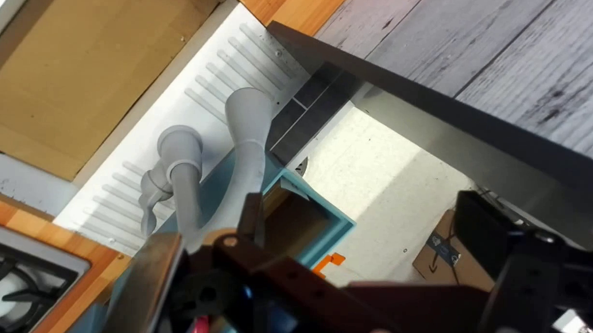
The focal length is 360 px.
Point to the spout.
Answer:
(248,159)

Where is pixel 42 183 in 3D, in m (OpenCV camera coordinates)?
(-0.304, 0.021, 0.429)

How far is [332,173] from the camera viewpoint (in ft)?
3.519

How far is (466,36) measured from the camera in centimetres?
23.3

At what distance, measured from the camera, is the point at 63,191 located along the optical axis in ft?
1.450

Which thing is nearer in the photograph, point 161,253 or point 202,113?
point 161,253

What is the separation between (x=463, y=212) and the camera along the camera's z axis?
0.153m

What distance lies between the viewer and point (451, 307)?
0.087 meters

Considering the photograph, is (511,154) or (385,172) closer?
(511,154)

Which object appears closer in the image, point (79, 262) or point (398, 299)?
point (398, 299)

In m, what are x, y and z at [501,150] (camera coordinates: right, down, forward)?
(0.079, -0.006, 0.136)

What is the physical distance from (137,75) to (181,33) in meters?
0.074

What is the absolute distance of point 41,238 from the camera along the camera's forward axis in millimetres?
398

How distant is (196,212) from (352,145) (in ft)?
2.675

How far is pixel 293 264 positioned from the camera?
0.095 meters

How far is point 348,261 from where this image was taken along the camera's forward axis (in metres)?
1.282

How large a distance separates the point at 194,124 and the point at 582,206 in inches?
13.71

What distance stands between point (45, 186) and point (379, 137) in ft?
2.805
